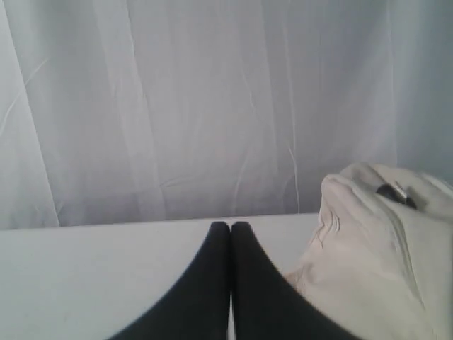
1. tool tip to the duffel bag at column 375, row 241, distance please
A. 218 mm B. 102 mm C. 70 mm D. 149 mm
A.
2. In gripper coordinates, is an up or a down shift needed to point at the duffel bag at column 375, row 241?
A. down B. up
A.
